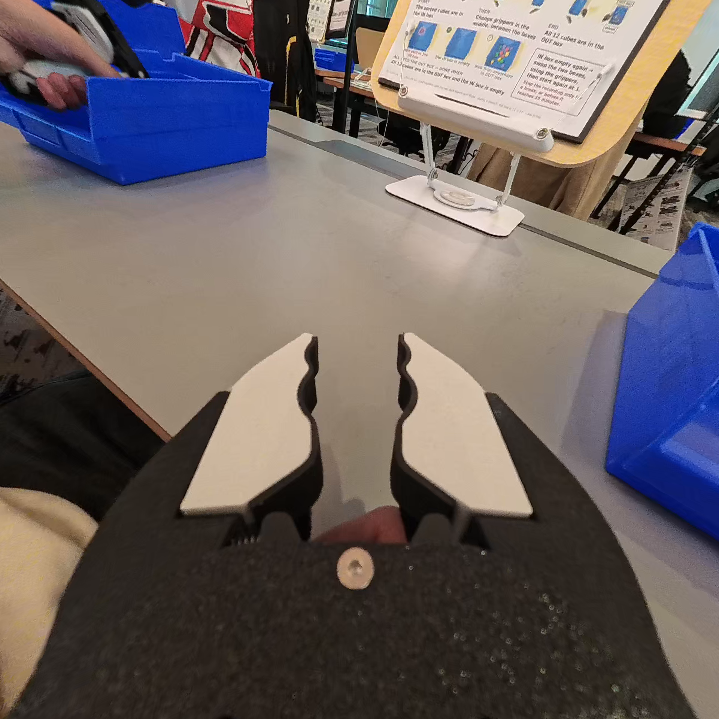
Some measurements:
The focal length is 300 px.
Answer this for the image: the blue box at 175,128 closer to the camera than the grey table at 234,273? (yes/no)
no

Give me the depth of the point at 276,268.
307 mm

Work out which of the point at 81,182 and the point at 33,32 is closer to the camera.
the point at 33,32

